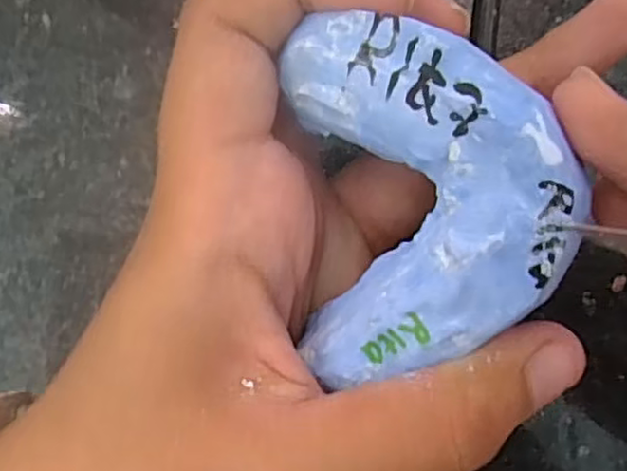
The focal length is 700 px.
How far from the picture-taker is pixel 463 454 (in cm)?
10.2

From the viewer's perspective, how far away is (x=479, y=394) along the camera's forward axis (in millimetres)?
104

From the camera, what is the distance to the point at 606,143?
4.03 inches

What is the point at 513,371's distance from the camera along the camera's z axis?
108 mm

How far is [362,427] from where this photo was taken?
10.5 centimetres

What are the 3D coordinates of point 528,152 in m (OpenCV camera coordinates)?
(0.032, -0.012, 0.101)

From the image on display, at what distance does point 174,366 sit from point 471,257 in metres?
0.049

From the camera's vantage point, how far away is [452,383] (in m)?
0.106

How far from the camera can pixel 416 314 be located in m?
0.110

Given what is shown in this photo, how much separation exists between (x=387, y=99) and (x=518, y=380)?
0.162 feet

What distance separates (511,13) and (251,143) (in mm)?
136

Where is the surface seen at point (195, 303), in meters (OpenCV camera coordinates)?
(-0.018, 0.010, 0.109)

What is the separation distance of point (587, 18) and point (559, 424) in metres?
0.126

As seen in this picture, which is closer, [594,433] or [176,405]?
[176,405]

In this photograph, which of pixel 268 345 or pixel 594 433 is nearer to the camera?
pixel 268 345

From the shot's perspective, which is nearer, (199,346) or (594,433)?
(199,346)

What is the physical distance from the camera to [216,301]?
11.0cm

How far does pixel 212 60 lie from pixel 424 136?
39 millimetres

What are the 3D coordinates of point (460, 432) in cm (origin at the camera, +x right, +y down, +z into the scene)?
(2.2, 2.9, 10.2)

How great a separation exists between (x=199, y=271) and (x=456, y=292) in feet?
0.129

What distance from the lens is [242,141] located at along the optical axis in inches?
4.60
